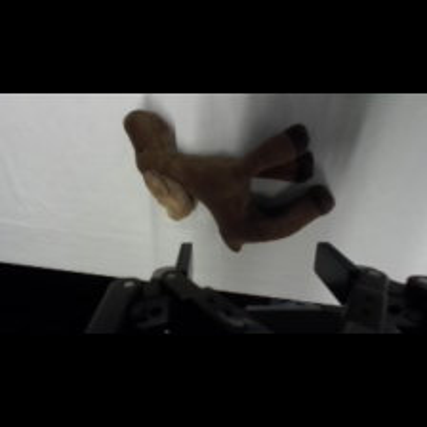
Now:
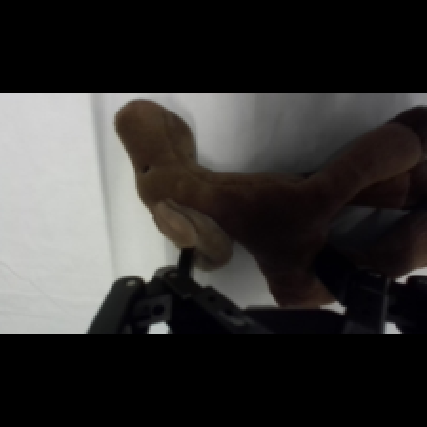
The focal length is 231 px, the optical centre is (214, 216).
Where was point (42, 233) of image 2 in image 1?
[72, 187]
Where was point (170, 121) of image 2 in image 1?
[155, 121]
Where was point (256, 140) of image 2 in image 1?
[211, 132]
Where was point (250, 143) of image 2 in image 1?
[208, 134]
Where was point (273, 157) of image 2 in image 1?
[222, 144]
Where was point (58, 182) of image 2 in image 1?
[83, 152]
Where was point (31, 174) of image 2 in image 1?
[65, 146]
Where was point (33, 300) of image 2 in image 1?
[64, 234]
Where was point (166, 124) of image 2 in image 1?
[152, 124]
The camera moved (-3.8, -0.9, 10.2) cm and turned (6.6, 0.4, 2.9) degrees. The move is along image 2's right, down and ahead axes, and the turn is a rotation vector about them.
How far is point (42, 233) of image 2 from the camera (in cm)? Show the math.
Match in image 1: (72, 187)
Lens distortion: small
Corrected for the turn = (72, 187) rotated by (-6.6, -0.4, -2.9) degrees = (70, 221)
Parallax in x = 70 - 42 = 28 px
Pixels from centre = 70 - 214 = -144 px
Depth = (focal length * move right - pixels from centre * move ahead) / parallax = (231 * (-3.8) - (-144) * 10.2) / 28 = (-877.8 - (-1468.8)) / 28 = 591 / 28 = 21.1 cm
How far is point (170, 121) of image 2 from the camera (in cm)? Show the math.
Match in image 1: (155, 121)
Lens distortion: small
Corrected for the turn = (155, 121) rotated by (-6.6, -0.4, -2.9) degrees = (152, 154)
Parallax in y = 154 - 121 = 33 px
Pixels from centre = 154 - 216 = -62 px
Depth = (focal length * move down - pixels from centre * move ahead) / parallax = (231 * (-0.9) - (-62) * 10.2) / 33 = (-207.9 - (-632.4)) / 33 = 424.5 / 33 = 12.9 cm
